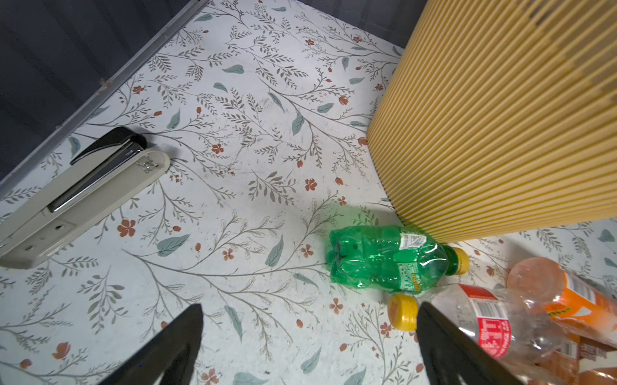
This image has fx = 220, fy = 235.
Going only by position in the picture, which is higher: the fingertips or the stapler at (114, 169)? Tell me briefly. The stapler at (114, 169) is higher in the picture.
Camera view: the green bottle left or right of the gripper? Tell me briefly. My answer: right.
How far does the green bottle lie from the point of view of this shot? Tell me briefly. It's 0.229 m away.
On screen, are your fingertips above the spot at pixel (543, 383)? Yes.
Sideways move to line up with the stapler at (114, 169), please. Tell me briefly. 0.202 m left.
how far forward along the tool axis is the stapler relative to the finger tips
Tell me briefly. 0.155 m.
